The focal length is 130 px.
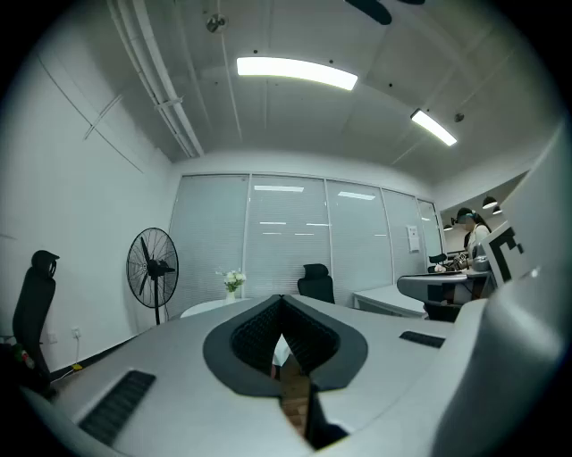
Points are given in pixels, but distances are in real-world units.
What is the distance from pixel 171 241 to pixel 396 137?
4287 millimetres

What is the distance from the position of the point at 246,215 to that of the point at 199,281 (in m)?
1.021

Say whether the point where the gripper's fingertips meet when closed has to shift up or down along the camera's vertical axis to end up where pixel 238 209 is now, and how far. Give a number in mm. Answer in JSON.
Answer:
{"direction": "up", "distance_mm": 312}

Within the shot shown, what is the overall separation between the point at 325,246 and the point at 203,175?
6.618 feet

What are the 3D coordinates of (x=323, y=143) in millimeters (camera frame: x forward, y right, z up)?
(2111, 689, 1526)

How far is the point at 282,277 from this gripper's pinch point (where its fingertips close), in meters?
1.555

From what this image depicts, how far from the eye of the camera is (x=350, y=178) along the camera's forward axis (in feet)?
6.604

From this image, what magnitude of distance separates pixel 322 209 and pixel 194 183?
188.7 centimetres

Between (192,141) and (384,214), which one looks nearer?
(192,141)

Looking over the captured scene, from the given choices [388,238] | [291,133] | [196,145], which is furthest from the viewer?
[291,133]

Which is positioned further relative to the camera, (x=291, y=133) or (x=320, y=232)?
(x=291, y=133)

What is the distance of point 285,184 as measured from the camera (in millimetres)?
1854

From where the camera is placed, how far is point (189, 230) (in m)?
1.563

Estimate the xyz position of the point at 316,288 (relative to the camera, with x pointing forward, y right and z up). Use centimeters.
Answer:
(143.4, 36.9, -67.9)

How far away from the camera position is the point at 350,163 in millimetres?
2087

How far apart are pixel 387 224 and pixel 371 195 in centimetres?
56.2

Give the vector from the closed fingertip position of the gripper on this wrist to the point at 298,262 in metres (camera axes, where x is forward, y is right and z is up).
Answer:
(1.521, 0.174, -0.366)

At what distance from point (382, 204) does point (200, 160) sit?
120.50 inches

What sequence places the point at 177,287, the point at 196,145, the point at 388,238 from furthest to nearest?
the point at 388,238 → the point at 196,145 → the point at 177,287

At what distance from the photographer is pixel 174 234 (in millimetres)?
1527

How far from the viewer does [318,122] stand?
207.0cm

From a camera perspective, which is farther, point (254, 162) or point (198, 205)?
point (254, 162)

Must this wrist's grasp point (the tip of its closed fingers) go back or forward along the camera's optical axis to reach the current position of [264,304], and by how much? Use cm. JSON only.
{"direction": "back", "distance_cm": 1.9}

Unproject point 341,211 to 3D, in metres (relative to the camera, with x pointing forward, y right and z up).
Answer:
(1.856, 0.833, 0.247)

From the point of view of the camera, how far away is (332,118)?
1971 mm

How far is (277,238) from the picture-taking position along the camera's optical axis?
5.474 ft

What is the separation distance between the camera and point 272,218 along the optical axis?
1719 millimetres
